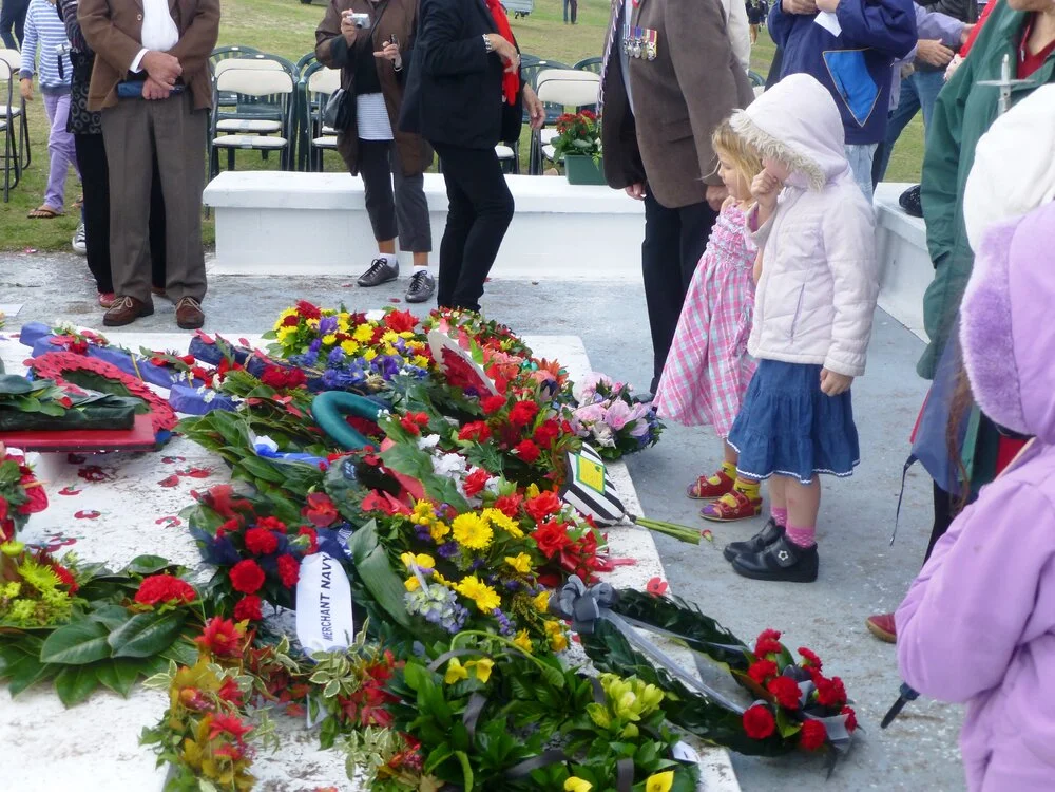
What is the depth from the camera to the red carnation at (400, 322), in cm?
378.5
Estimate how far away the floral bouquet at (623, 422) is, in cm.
368.8
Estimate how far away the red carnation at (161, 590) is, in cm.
212.9
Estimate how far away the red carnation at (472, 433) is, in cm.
304.2
